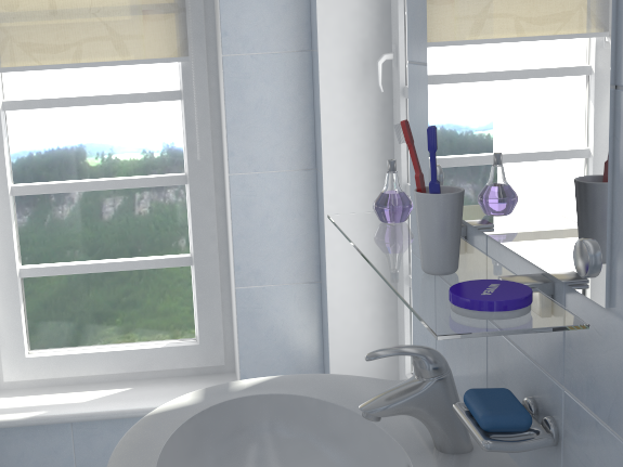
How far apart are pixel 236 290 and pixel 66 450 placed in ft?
2.29

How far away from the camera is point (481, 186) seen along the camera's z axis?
1291 mm

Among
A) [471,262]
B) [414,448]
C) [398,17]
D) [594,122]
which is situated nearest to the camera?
[594,122]

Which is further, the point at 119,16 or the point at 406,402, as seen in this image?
the point at 119,16

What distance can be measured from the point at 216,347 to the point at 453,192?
6.39 ft

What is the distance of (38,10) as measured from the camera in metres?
2.70

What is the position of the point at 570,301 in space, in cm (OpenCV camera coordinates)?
(27, 7, 105)

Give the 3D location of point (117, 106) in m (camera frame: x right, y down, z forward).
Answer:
(-0.58, -0.38, 2.82)

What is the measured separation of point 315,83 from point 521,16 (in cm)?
157

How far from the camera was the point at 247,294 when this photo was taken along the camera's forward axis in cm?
279

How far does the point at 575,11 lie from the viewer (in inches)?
38.1

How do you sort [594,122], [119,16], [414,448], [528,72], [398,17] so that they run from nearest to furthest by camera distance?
[594,122] → [528,72] → [414,448] → [398,17] → [119,16]

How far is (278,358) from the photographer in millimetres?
2846

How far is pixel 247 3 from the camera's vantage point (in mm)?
2623

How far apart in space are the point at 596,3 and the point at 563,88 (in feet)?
0.36

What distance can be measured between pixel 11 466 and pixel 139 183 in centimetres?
92

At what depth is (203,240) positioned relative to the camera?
2.93m

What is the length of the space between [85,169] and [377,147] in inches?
34.7

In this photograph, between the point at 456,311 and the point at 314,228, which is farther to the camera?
the point at 314,228

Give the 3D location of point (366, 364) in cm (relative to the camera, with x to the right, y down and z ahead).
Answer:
(16, 38, 278)

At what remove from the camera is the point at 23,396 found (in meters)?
2.89

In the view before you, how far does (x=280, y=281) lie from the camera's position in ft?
9.18

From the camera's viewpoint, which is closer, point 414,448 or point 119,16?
point 414,448
